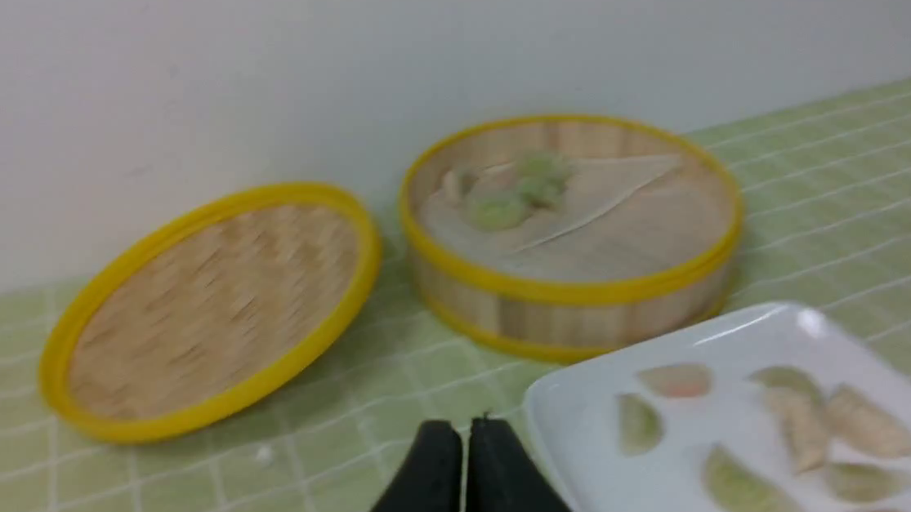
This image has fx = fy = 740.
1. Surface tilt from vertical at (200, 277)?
76 degrees.
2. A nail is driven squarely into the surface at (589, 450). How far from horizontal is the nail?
83 degrees.
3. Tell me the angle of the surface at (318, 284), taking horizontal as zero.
32 degrees.
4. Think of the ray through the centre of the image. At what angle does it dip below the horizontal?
36 degrees.
